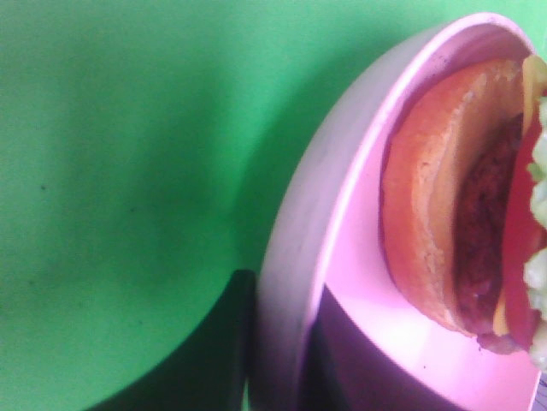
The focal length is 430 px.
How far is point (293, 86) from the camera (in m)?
0.149
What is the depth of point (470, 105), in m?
0.138
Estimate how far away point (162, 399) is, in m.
0.061
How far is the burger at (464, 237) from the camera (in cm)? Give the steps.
Physical size: about 9.0 cm
Edge pixels: (464, 68), (464, 333)
Apparent size = 333 - 68 = 265 px
Depth = focal length * physical size / apparent size = 430 * 9.0 / 265 = 14.6 cm
